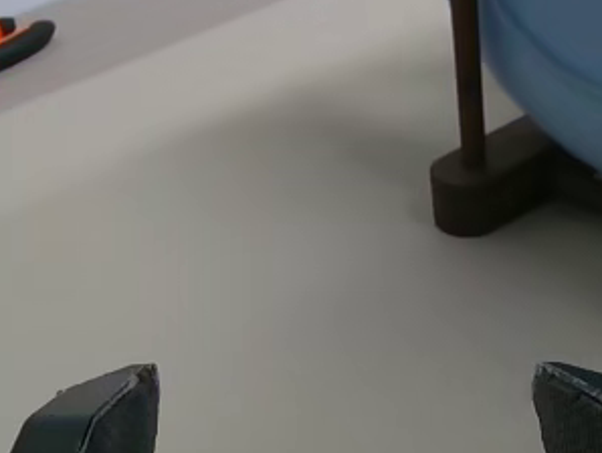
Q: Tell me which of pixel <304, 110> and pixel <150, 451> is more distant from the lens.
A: pixel <304, 110>
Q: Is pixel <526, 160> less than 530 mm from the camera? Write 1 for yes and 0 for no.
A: 1
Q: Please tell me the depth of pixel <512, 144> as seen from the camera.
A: 265 mm
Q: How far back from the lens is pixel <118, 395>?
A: 84 mm
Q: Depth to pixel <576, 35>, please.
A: 208 mm
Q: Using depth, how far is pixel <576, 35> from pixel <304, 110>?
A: 161 mm
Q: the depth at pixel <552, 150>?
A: 259 mm
